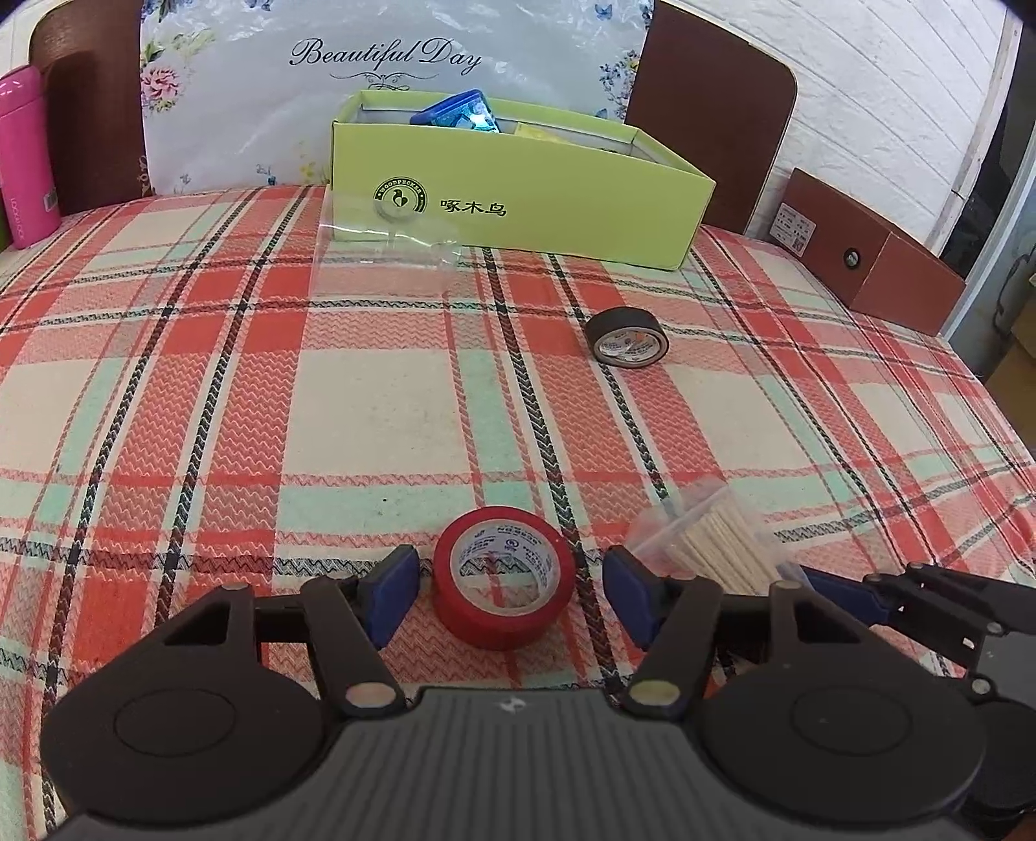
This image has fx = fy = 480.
- What's the actual width across the red tape roll at column 498, row 530?
a: 4 cm
b: 7 cm
- a
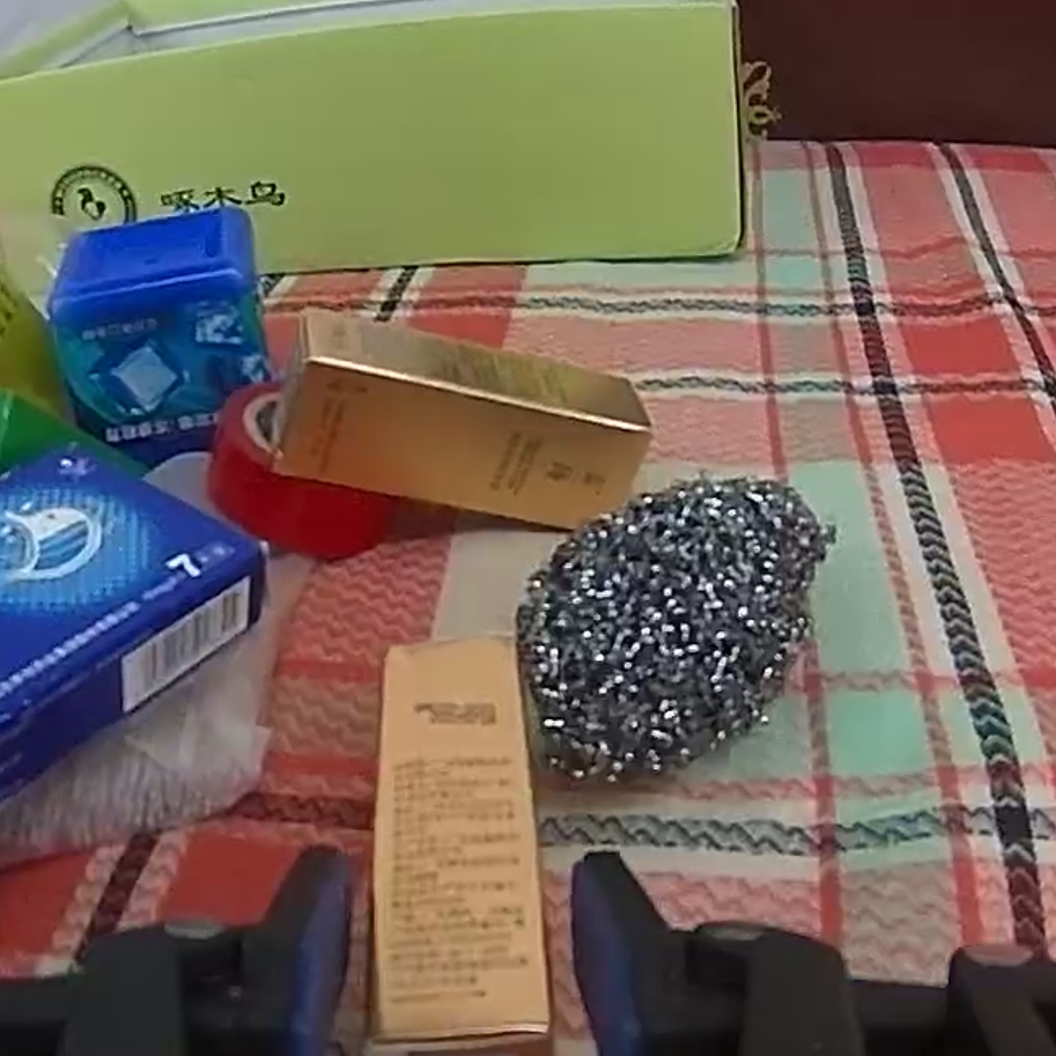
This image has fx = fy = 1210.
- What's the actual width across the gold box at column 383, row 405?
a: 4 cm
b: 8 cm
- a
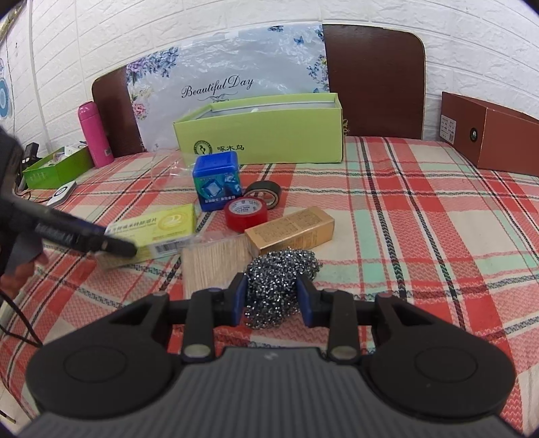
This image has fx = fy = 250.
- What's the actual width across the small blue box at column 216, row 177?
a: 3 cm
b: 22 cm
c: 11 cm
d: 5 cm
- d
